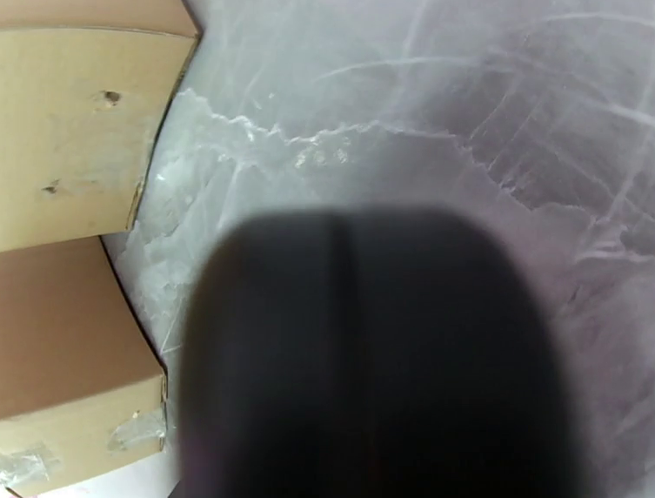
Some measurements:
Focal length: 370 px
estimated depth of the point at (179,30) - 11.3 centimetres
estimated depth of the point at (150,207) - 16.9 centimetres
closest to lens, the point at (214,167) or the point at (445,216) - The point at (445,216)
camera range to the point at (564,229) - 5.6 centimetres
